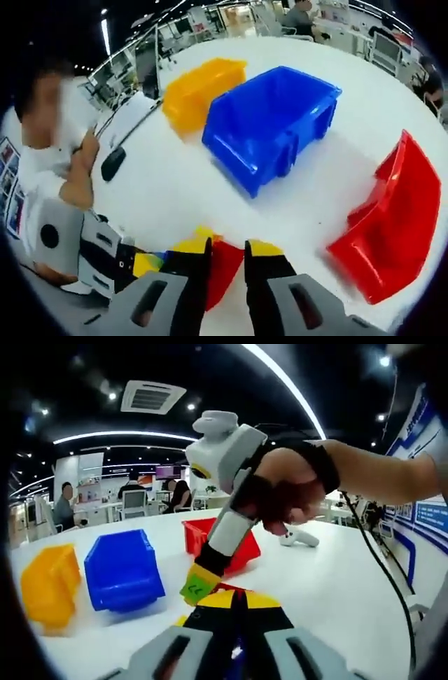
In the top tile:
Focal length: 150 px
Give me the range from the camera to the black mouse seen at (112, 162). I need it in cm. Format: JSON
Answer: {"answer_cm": 29}
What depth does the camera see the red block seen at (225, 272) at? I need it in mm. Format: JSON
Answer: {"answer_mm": 103}
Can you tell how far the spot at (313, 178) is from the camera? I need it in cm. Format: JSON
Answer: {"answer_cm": 17}
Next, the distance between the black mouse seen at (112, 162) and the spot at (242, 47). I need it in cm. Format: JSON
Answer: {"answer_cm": 73}
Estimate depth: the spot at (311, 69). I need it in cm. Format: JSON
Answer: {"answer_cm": 30}
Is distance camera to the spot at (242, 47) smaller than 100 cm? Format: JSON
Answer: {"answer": true}
